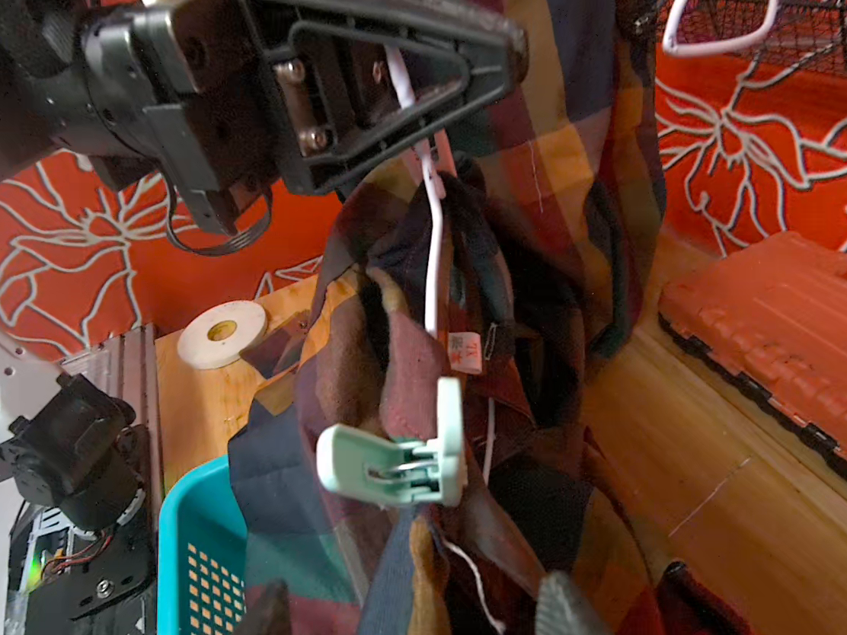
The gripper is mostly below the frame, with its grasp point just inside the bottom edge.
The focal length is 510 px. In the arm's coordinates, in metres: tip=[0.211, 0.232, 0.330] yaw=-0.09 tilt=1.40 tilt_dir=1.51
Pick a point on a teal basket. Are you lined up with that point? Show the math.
Teal basket: at (198, 579)
Going straight down, the gripper lands: below the image
Error right in the image ~ -0.192 m
Error up in the image ~ 0.139 m
Image right, in the arm's axes = (cos(yaw), sin(yaw)) = (cos(-0.09), sin(-0.09)) = (0.996, -0.090)
Image up, in the arm's axes = (-sin(yaw), cos(yaw)) = (0.090, 0.996)
Move = error right * image right + error up * image up = -0.192 * (0.996, -0.090) + 0.139 * (0.090, 0.996) = (-0.179, 0.156) m
Goal = tip + move = (0.211, 0.232) + (-0.179, 0.156) = (0.032, 0.388) m
Length of the move = sqrt((-0.179)**2 + 0.156**2) = 0.237 m
Lined up (within 0.02 m)? 0.237 >= 0.02, so no
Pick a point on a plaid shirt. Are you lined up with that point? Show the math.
Plaid shirt: at (565, 104)
Going straight down, the gripper lands: below the image
Error right in the image ~ 0.112 m
Error up in the image ~ 0.394 m
Image right, in the arm's axes = (cos(yaw), sin(yaw)) = (cos(-0.09), sin(-0.09)) = (0.996, -0.090)
Image up, in the arm's axes = (-sin(yaw), cos(yaw)) = (0.090, 0.996)
Move = error right * image right + error up * image up = 0.112 * (0.996, -0.090) + 0.394 * (0.090, 0.996) = (0.147, 0.382) m
Goal = tip + move = (0.211, 0.232) + (0.147, 0.382) = (0.358, 0.614) m
Length of the move = sqrt(0.147**2 + 0.382**2) = 0.409 m
Lined up (within 0.02 m)? 0.409 >= 0.02, so no
